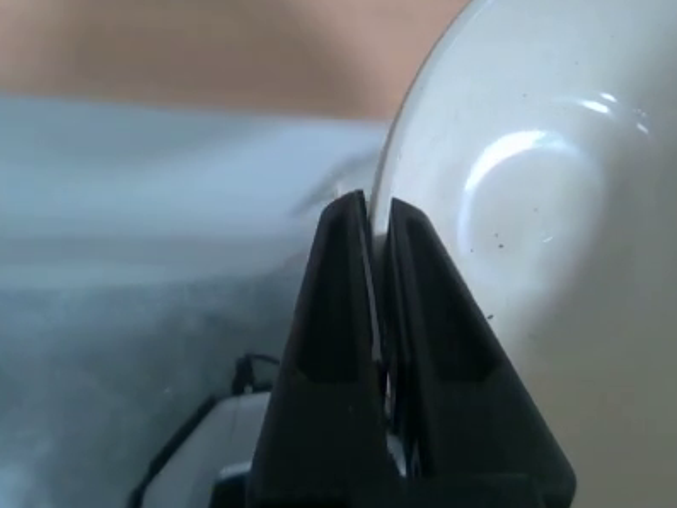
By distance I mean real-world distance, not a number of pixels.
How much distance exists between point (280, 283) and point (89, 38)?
80.7cm

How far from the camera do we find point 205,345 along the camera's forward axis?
0.956m

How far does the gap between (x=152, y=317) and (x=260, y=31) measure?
29.85 inches

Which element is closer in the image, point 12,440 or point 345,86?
point 345,86

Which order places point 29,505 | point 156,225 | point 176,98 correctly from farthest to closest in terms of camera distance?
point 29,505 > point 156,225 > point 176,98

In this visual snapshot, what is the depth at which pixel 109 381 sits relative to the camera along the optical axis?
2.913 feet

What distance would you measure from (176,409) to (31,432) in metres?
0.213

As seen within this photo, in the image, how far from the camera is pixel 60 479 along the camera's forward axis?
83.9cm

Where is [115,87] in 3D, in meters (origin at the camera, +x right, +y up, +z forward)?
(-0.093, 0.069, 0.228)

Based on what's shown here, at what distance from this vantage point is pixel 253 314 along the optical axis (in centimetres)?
99.8

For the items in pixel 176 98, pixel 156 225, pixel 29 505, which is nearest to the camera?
pixel 176 98

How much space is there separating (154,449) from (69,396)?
0.516 ft

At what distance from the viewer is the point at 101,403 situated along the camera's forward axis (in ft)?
2.877

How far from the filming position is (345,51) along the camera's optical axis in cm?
26.8

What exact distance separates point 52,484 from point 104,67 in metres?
0.811

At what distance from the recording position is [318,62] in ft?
0.863

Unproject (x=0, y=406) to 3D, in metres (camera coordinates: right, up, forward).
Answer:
(-0.504, -0.227, 0.824)

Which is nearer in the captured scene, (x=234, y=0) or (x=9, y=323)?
(x=234, y=0)

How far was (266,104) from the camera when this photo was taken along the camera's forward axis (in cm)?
25.3

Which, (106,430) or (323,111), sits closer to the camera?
(323,111)

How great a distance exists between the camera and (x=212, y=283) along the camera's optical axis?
97.9 centimetres

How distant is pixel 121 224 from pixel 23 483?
0.562m

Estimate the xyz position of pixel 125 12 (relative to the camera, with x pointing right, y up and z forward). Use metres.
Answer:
(-0.091, 0.103, 0.234)
